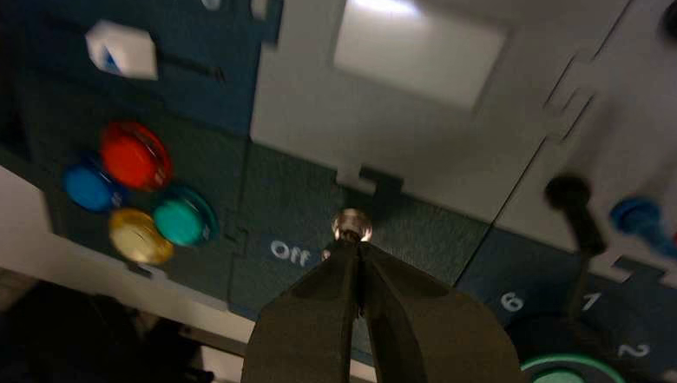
The switch located at column 352, row 225 lies at roughly 0.151 metres from the camera.
Along the camera's viewing axis, point column 85, row 62 is 0.146 metres out.
The z-distance from the camera to point column 654, row 379 is 0.157 metres.
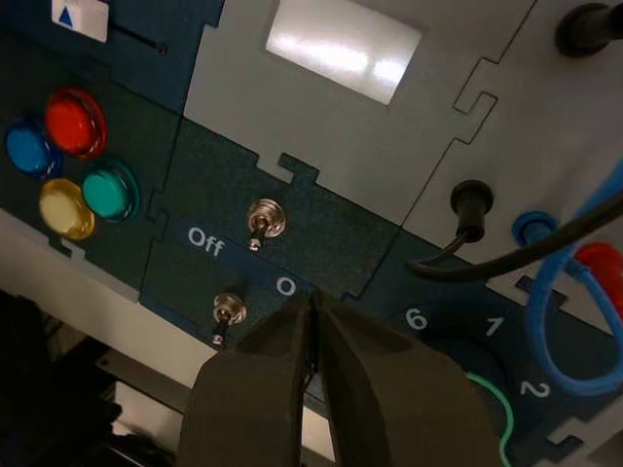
Point column 489, row 77 lies at roughly 0.132 metres from the camera.
Along the camera's viewing axis, the top switch located at column 266, row 217 is 0.169 metres out.
The z-distance from the camera to the light-grey display plate located at column 314, row 127 is 0.155 metres.
